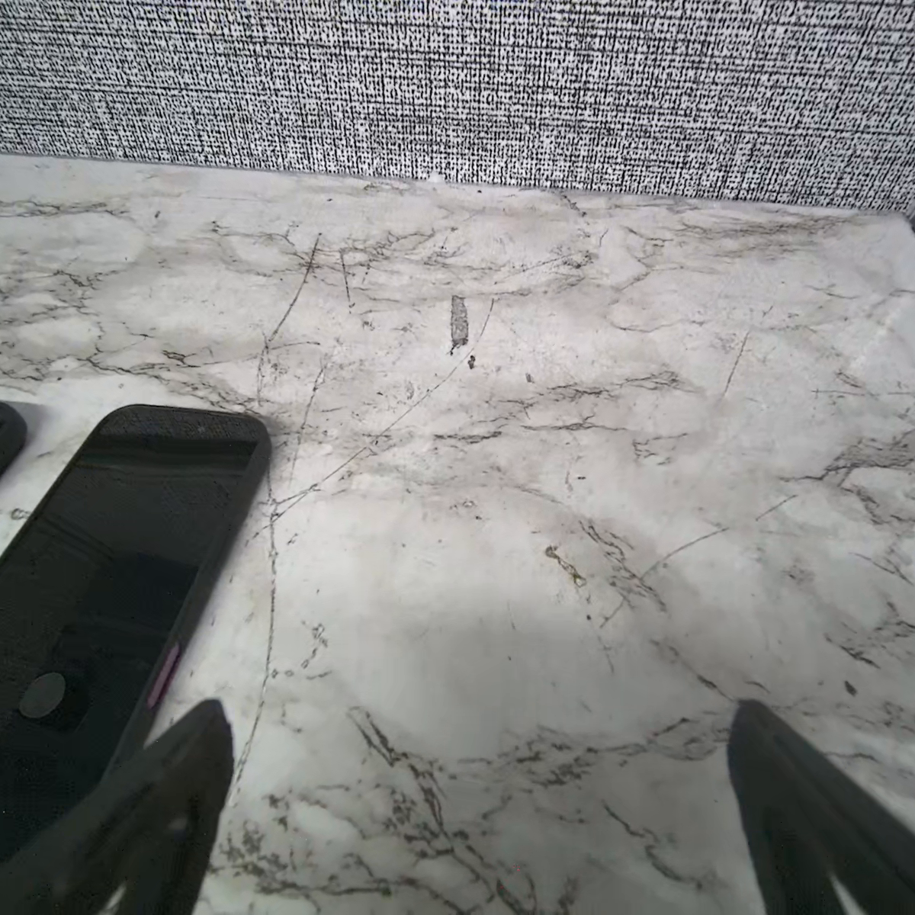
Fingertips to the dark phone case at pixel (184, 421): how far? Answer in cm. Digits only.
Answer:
19.0
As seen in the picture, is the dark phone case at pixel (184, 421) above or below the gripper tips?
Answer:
above
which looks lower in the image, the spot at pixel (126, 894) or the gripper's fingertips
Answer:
the spot at pixel (126, 894)
